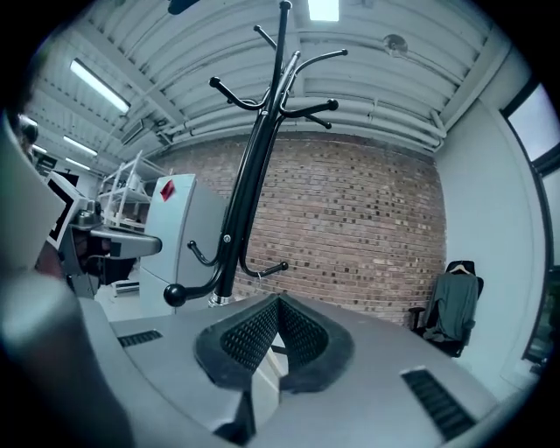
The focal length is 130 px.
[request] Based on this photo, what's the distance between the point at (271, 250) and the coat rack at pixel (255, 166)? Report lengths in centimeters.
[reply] 113.5
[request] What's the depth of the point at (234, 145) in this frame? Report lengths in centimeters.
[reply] 161.1
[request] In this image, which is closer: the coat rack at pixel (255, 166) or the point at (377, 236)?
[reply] coat rack at pixel (255, 166)
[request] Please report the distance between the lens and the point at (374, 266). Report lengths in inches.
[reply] 43.1
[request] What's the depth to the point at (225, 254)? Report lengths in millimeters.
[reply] 212
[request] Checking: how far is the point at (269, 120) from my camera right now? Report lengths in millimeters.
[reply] 214
